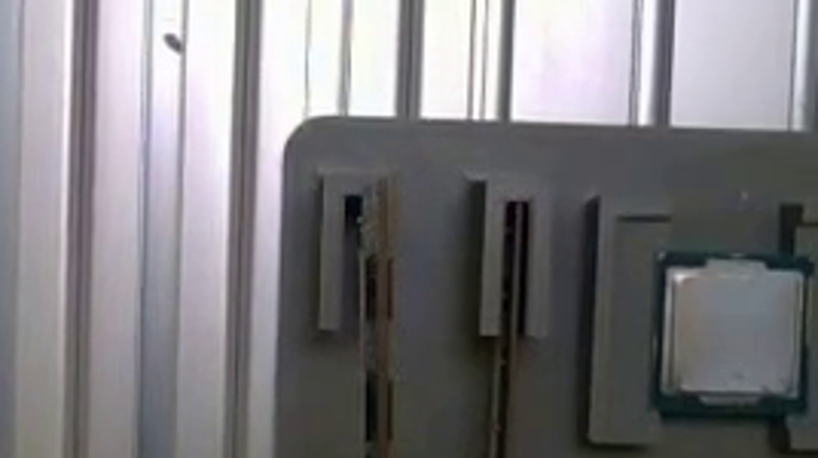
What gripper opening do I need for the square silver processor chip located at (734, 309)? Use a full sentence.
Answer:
In reality, the square silver processor chip located at (734, 309) is 3.4 cm wide.
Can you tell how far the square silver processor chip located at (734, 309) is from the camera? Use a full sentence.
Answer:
Seen from the camera, the square silver processor chip located at (734, 309) lies at a depth of 27.8 cm.
